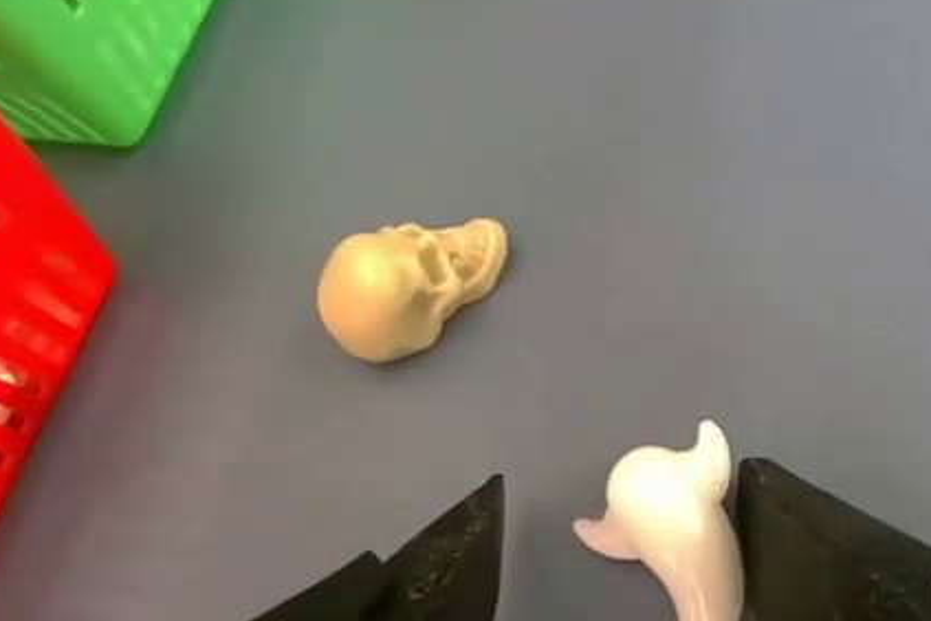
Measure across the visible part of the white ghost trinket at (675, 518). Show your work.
Actual size ≈ 2.8 cm
Edges: (627, 452), (743, 610)
Apparent size = √((743 − 627)² + (610 − 452)²) = 196 px
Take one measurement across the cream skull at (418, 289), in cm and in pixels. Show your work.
Actual size ≈ 3.3 cm
Edges: (317, 305), (499, 277)
Apparent size = √((499 − 317)² + (305 − 277)²) = 184 px
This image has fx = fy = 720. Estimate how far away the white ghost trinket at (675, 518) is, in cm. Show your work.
Depth = focal length × actual size / apparent size = 720 × 2.8 / 196 = 10.3 cm
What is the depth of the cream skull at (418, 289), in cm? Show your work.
Depth = focal length × actual size / apparent size = 720 × 3.3 / 184 = 12.9 cm
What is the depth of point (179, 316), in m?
0.149
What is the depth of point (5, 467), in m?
0.133
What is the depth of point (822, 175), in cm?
13.7
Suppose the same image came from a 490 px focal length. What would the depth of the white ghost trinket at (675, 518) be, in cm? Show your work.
Depth = focal length × actual size / apparent size = 490 × 2.8 / 196 = 7.0 cm
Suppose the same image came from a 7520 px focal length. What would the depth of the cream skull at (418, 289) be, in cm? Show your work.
Depth = focal length × actual size / apparent size = 7520 × 3.3 / 184 = 134.9 cm
